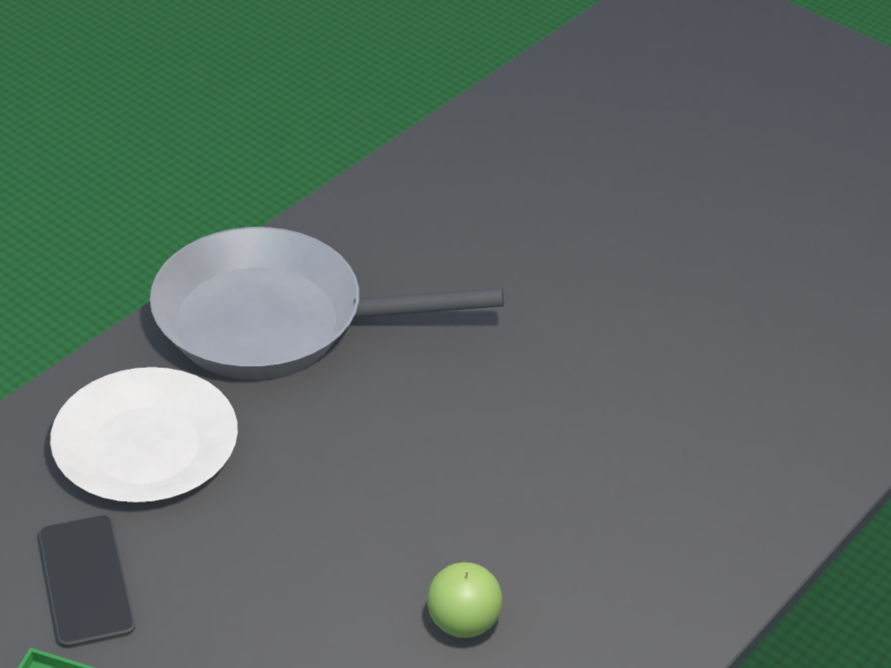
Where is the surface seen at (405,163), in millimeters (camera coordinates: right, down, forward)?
(-52, -223, 2310)

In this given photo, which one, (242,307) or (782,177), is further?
(782,177)

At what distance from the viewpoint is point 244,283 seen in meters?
2.120

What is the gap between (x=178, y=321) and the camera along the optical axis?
6.785 ft

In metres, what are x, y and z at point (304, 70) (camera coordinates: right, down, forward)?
(-0.314, -0.584, 3.938)

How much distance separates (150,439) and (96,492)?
107 mm

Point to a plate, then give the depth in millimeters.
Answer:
(144, 434), 1935 millimeters

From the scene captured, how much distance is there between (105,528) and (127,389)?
197 mm

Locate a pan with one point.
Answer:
(272, 301)

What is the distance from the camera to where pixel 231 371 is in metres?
1.986

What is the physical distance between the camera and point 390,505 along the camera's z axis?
188.0 centimetres

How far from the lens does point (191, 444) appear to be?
192.7 cm

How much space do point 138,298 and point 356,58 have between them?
0.905 metres

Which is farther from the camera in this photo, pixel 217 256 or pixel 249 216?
pixel 249 216

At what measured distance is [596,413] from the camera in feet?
6.535

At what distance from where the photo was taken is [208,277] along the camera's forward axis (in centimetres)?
212.3

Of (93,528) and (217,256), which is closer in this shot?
(93,528)

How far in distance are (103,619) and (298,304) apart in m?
0.500

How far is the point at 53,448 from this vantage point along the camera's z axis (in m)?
1.888
